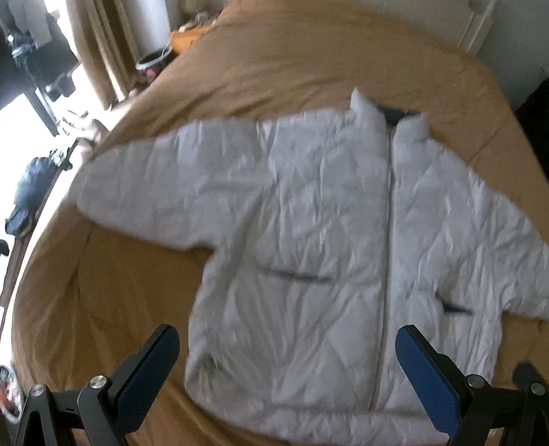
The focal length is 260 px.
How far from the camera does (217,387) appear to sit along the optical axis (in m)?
0.295

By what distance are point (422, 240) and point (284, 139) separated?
349 millimetres

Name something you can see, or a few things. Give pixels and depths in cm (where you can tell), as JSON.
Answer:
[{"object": "tan bed", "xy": [293, 65], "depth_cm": 73.0}, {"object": "white quilted puffer jacket", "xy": [326, 237], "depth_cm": 43.3}, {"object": "white headboard", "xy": [419, 7]}]

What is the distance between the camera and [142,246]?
422 mm

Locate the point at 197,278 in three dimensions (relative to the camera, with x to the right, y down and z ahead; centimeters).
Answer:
(-12.6, 8.7, 40.0)

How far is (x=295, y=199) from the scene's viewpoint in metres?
0.465

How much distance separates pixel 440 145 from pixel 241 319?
1.988ft

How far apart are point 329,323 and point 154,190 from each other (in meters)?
0.397

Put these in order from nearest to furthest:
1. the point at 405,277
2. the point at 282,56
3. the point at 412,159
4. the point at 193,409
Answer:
the point at 193,409, the point at 405,277, the point at 412,159, the point at 282,56

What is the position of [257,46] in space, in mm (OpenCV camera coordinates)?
(-72, -671, 814)

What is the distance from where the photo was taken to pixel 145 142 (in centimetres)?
52.7

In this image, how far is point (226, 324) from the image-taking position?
0.344 m

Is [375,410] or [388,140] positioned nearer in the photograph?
[375,410]

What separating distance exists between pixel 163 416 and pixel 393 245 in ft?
1.592

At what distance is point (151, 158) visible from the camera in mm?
505

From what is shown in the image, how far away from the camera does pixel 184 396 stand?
298mm

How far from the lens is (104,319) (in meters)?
0.355

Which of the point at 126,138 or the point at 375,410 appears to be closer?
the point at 375,410
